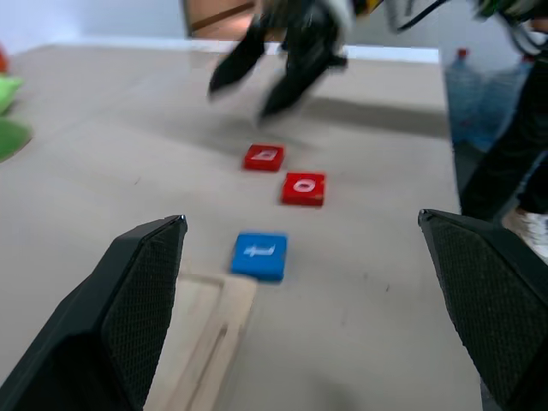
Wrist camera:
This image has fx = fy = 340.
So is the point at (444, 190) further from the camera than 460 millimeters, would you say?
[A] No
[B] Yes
[A] No
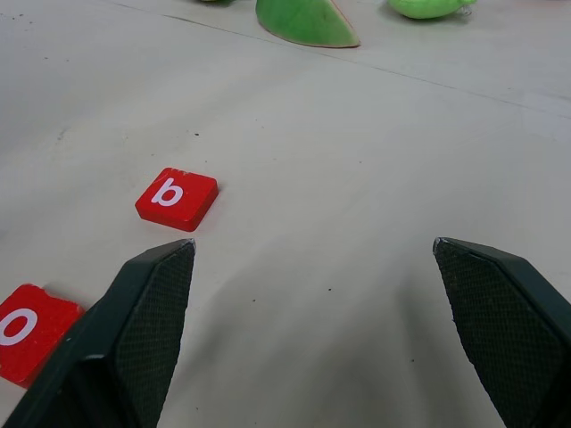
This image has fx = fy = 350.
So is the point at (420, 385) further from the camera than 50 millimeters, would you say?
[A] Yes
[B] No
[A] Yes
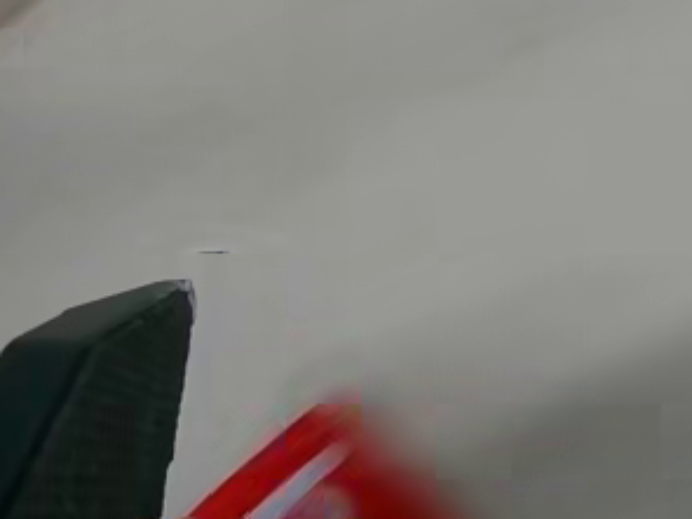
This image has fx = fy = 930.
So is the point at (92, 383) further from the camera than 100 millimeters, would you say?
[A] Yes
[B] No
[B] No
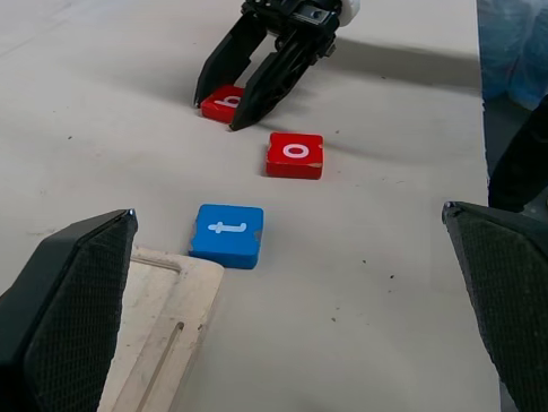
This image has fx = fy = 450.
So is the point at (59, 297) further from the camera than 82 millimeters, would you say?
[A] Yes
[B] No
[B] No
